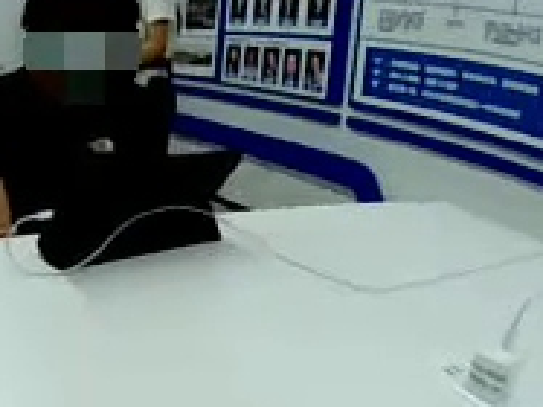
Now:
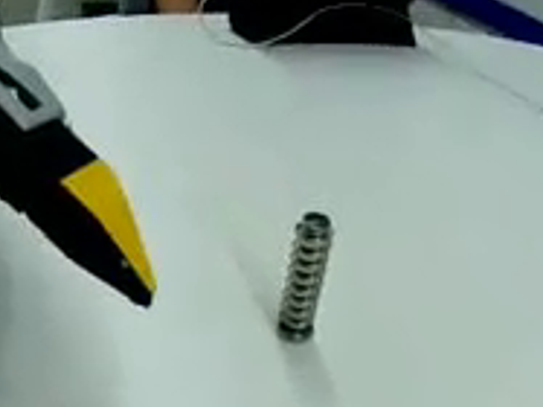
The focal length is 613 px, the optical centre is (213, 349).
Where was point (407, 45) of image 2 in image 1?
[213, 240]
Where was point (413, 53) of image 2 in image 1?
[219, 250]
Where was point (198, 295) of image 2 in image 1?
out of view
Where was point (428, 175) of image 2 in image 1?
[233, 398]
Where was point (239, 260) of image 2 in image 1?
out of view
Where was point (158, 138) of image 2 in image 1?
out of view
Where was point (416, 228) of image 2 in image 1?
out of view
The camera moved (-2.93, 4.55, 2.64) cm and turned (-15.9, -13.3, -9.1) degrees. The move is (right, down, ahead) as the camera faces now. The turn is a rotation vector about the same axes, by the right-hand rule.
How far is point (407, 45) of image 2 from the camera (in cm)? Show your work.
Match in image 1: (213, 240)
Lens distortion: too large to triangulate
Depth by eye: about 65.3 cm
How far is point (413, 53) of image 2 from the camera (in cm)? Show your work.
Match in image 1: (219, 250)
Lens distortion: too large to triangulate
Depth by eye: about 63.3 cm
